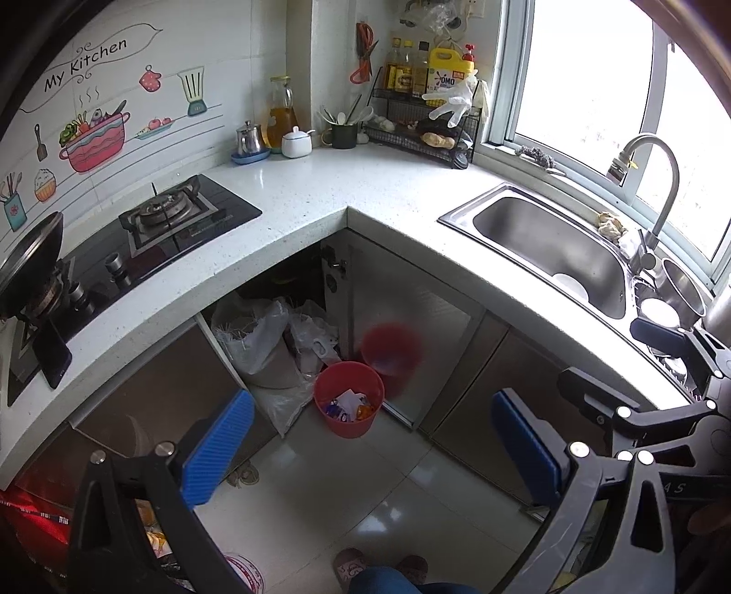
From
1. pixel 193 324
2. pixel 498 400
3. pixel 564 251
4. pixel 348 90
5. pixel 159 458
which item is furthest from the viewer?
pixel 348 90

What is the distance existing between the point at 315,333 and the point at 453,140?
75.4 cm

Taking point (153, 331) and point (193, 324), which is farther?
point (193, 324)

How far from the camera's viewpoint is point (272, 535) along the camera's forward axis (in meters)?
0.674

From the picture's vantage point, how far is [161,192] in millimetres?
625

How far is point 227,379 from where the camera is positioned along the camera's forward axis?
568 mm

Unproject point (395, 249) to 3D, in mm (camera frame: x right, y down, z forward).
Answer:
(48, -104, 503)

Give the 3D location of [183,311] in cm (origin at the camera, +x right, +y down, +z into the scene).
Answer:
(-29.3, 0.8, 36.9)

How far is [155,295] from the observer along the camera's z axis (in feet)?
1.138

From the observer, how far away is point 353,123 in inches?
30.75

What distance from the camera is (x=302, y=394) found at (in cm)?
93.2

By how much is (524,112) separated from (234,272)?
0.995 metres

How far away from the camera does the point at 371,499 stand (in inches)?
31.46

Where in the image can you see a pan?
[32,256]

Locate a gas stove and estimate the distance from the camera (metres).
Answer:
(169, 220), 0.465 metres

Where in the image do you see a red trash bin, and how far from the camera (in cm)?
(350,400), 98.9 cm

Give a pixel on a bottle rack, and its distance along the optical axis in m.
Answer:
[421, 124], 0.755 m

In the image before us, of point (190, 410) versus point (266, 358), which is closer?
point (190, 410)

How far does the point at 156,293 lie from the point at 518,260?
60.6 cm

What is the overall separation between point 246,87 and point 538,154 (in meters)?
0.960

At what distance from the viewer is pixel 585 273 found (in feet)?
2.068
